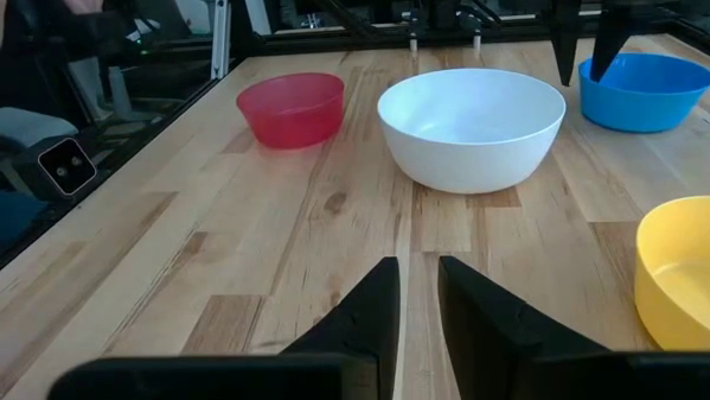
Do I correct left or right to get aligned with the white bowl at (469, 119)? Right
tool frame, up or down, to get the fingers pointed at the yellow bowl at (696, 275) Down
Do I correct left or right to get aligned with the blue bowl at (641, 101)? Right
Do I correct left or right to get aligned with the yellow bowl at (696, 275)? Right
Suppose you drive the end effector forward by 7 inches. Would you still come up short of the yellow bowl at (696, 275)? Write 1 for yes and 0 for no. 0
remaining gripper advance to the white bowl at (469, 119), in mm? Approx. 317 millimetres
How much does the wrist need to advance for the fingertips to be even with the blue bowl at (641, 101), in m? Approx. 0.277 metres
